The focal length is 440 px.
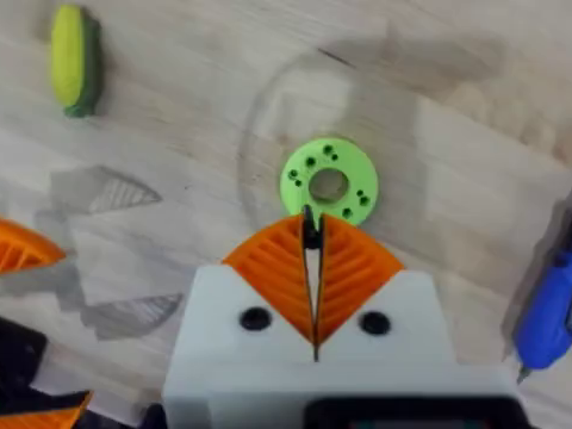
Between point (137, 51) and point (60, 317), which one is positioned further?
point (60, 317)

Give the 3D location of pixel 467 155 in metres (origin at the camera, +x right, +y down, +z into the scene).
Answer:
(0.169, -0.055, 0.397)

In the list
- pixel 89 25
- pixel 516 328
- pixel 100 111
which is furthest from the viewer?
pixel 516 328

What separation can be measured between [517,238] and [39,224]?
469 mm

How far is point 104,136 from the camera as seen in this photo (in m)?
0.414

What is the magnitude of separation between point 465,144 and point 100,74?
338mm

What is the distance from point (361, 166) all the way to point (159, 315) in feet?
0.851

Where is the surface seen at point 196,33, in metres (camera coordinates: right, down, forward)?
(-0.079, -0.159, 0.384)

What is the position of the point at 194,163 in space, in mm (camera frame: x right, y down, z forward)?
(-86, -48, 415)

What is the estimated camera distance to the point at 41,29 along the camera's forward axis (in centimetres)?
39.2

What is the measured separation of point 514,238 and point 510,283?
46 mm

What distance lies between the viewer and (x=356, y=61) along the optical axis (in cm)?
38.1

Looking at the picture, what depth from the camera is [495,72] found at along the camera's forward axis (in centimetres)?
37.6

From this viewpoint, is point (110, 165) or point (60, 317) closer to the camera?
point (110, 165)

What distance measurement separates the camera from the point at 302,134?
1.317ft

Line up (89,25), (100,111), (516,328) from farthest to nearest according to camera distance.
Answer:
(516,328)
(100,111)
(89,25)

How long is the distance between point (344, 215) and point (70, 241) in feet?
0.897

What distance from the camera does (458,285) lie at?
0.432m

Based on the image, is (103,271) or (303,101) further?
(103,271)

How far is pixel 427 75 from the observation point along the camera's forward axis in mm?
381

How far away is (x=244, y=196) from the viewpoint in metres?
0.421

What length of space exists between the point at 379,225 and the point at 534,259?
15.7 cm

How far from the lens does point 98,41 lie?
391 mm
